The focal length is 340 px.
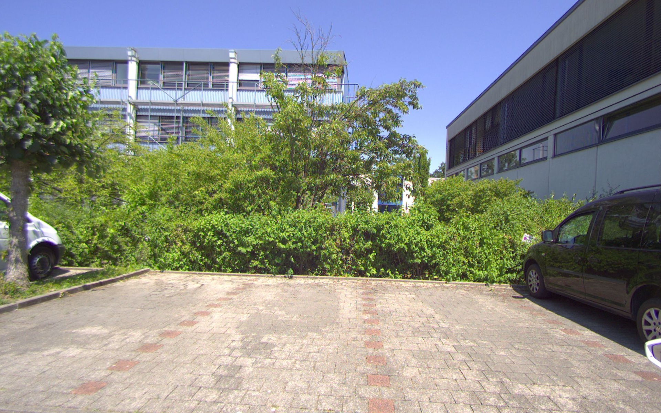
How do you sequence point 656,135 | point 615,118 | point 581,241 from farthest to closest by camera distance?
1. point 615,118
2. point 656,135
3. point 581,241

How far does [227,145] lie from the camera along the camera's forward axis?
9.03m

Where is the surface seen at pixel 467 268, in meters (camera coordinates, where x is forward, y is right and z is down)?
(7.67, 3.04, 1.30)

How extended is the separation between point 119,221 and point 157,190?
6.05ft

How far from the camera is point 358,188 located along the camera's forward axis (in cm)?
1020

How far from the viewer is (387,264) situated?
25.4 ft

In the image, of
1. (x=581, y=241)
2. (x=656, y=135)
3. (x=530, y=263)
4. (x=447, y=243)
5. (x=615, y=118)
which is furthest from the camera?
(x=615, y=118)

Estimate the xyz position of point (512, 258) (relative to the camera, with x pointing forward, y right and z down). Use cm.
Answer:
(744, 393, 105)

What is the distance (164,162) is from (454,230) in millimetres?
7859

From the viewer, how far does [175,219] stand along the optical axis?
826 cm

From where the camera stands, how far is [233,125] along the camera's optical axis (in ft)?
28.3

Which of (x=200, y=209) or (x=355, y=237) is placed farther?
(x=200, y=209)

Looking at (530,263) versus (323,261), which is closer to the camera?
(530,263)

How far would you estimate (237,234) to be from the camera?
772 centimetres

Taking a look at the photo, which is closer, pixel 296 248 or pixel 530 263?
pixel 530 263

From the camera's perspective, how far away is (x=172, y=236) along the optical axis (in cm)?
800

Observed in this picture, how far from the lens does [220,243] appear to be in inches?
315

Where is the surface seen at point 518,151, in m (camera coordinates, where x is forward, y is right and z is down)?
(17.38, 9.51, -2.85)

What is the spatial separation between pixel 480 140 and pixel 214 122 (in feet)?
64.5

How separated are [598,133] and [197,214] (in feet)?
43.4

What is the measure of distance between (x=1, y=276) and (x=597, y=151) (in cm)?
1559

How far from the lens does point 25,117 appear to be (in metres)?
4.66

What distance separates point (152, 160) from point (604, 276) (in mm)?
10687
